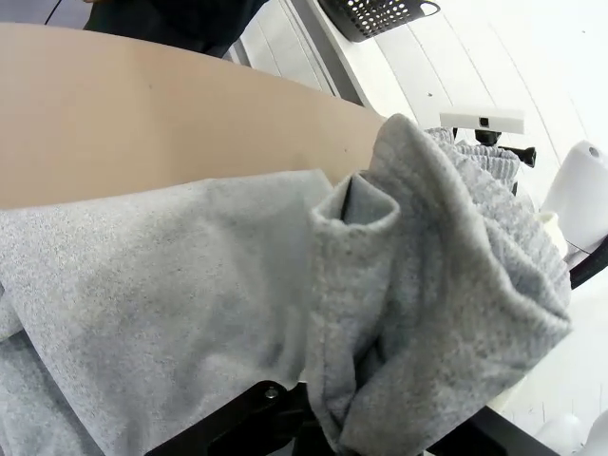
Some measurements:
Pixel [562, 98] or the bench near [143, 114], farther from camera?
pixel [562, 98]

